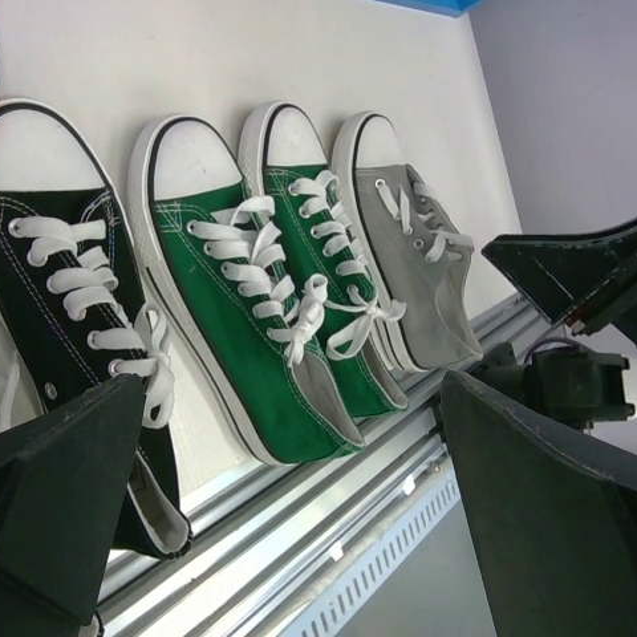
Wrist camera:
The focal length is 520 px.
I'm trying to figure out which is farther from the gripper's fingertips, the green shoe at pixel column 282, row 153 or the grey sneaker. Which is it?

grey sneaker

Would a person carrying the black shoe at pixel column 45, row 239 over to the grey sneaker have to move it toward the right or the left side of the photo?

right

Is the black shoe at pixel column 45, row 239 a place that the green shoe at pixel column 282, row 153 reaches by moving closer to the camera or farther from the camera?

closer

